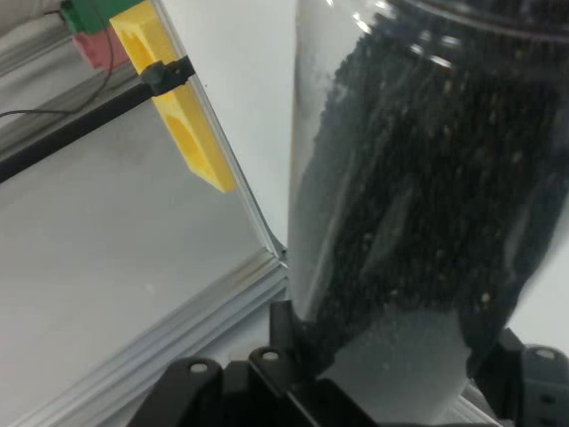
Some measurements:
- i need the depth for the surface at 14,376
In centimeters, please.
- 101.0 cm
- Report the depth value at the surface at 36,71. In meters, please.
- 2.280 m
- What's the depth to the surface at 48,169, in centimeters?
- 152.3 cm
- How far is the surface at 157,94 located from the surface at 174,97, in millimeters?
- 156 mm
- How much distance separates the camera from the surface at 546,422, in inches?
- 4.2 in
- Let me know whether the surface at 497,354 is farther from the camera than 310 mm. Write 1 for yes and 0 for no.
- 0
